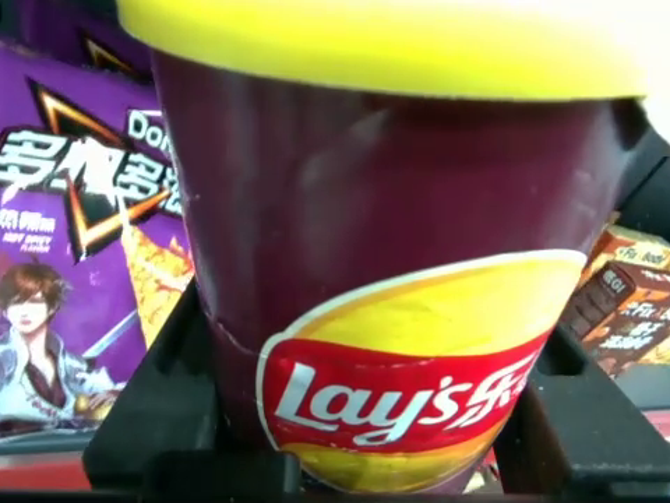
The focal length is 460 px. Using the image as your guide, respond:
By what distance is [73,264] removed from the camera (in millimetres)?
242

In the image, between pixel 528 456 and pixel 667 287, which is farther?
pixel 667 287

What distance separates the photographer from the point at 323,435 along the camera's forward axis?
0.071 metres

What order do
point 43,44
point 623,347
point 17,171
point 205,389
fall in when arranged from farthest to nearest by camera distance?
point 623,347 → point 43,44 → point 17,171 → point 205,389

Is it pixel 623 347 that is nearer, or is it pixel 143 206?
pixel 143 206

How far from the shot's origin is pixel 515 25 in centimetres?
3.8

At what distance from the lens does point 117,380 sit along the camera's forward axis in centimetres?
25.6

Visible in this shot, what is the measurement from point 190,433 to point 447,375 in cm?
4.1

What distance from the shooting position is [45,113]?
0.241m

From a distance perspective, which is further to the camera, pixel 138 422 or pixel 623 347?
pixel 623 347

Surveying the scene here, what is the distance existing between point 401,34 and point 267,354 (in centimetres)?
4.5

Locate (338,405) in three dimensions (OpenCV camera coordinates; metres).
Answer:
(0.001, 0.022, 0.067)

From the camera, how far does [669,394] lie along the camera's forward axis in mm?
571

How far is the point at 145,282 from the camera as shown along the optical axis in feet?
0.851

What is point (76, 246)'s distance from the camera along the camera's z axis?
0.243 metres

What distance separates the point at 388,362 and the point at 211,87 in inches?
1.57

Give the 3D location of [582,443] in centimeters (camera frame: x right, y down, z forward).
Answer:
(3.8, 3.0, 7.1)

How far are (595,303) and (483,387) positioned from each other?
392 mm

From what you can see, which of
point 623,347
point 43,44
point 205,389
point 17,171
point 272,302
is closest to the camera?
point 272,302

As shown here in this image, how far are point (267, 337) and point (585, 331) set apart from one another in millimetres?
416

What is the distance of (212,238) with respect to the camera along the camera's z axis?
0.060 meters

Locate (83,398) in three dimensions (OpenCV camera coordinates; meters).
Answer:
(-0.139, 0.082, 0.251)

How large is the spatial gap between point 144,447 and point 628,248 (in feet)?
2.080
